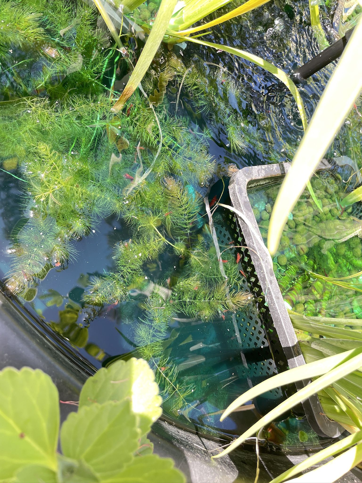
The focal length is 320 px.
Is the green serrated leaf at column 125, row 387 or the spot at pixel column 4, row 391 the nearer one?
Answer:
the spot at pixel column 4, row 391
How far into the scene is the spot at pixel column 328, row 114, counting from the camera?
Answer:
23.6 centimeters
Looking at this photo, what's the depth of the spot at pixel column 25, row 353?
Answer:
30.5 centimeters
